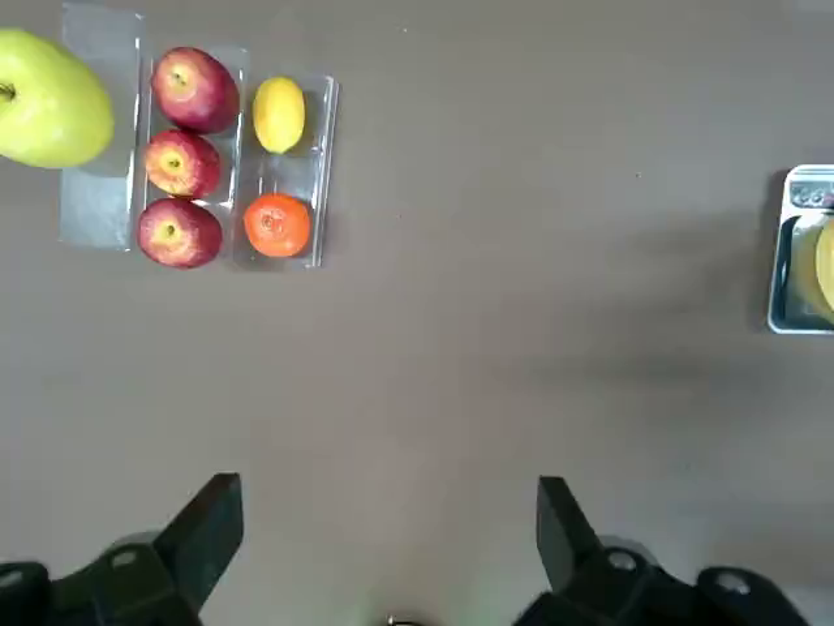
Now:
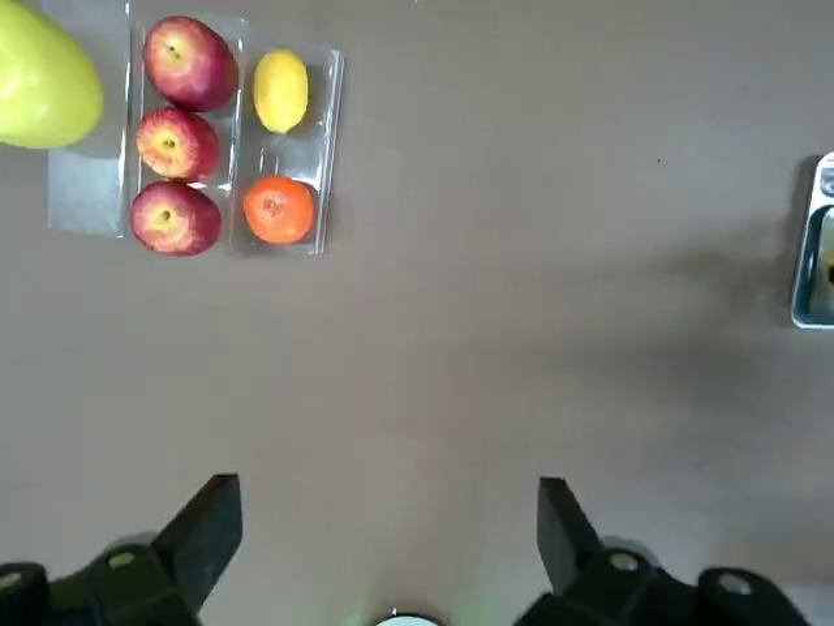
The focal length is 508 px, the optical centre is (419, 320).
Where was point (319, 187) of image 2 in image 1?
[316, 203]
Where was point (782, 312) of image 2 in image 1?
[760, 317]
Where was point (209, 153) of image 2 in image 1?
[211, 172]
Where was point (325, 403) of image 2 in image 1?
[321, 411]
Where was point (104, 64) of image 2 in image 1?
[115, 92]
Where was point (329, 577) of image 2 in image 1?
[326, 584]
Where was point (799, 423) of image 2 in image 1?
[781, 426]
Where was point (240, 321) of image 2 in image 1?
[240, 332]
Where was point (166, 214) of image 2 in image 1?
[170, 229]
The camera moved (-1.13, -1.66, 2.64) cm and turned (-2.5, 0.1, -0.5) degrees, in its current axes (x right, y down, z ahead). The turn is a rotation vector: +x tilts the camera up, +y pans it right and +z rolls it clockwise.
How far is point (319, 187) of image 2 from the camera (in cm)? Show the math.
In image 1: (316, 203)
Lens distortion: small
Without the rotation = (316, 203) rotated by (2.5, -0.1, 0.5) degrees = (315, 178)
Parallax in y = 178 - 187 = -9 px, too small to triangulate
Depth ≈ 61.1 cm
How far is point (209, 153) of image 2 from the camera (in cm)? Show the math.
In image 1: (211, 172)
Lens distortion: small
Without the rotation = (211, 172) rotated by (2.5, -0.1, 0.5) degrees = (208, 146)
Parallax in y = 146 - 153 = -7 px, too small to triangulate
Depth ≈ 53.4 cm
